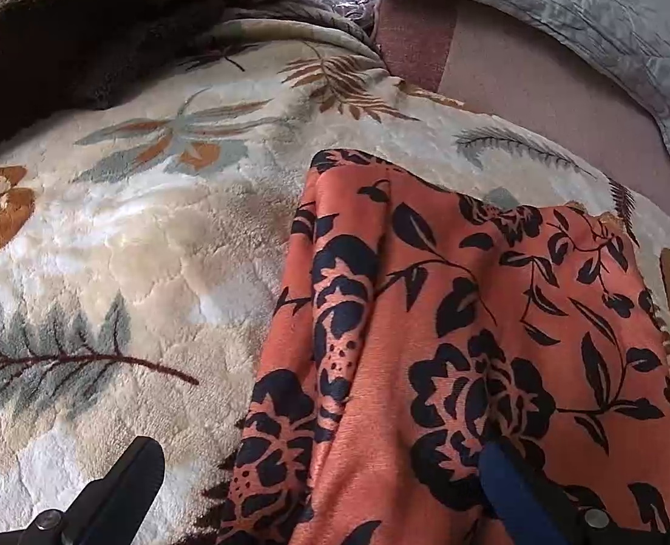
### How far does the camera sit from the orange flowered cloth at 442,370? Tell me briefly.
Approximately 4 in.

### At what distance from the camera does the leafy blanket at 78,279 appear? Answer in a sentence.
It's roughly 6 in from the lens.

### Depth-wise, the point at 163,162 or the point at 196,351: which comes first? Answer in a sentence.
The point at 196,351 sits closer.

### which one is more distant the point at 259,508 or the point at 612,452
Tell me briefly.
Probably the point at 612,452.

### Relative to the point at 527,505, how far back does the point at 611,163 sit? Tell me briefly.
Approximately 16 in.

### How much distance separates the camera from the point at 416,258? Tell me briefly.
Somewhere near 5 in.

